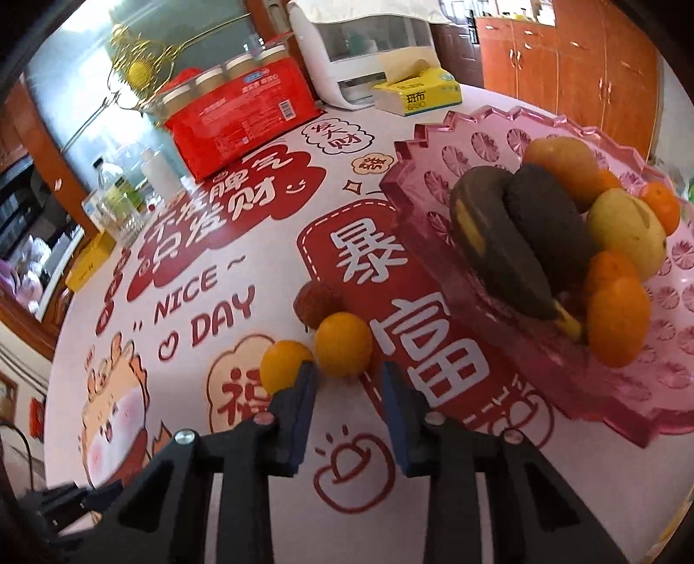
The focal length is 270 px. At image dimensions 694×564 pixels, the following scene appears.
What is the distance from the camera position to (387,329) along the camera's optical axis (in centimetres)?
15.9

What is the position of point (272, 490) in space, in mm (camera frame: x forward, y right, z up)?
(117, -43, -109)

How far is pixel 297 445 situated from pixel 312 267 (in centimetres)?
15.0

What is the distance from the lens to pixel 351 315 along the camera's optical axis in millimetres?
143

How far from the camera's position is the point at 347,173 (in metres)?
0.28

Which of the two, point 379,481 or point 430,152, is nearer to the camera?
point 379,481

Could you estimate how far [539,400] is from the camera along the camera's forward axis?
4.26 inches

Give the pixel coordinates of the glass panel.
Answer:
(143,87)

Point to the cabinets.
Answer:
(586, 57)

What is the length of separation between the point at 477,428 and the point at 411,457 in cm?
6.9

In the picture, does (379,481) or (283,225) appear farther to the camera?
(283,225)

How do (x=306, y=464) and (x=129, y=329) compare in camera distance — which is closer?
(x=306, y=464)

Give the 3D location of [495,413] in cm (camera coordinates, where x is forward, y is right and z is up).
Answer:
(11.3, 7.7, -6.0)

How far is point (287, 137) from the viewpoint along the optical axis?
42.6 cm

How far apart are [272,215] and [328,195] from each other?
6.3 cm

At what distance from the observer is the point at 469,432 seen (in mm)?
69

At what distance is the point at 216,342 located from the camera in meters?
0.19

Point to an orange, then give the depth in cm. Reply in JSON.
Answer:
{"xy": [343, 344], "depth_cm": 13.2}

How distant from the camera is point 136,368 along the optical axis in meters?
0.20

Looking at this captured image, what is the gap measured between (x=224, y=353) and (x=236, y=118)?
16.82 inches
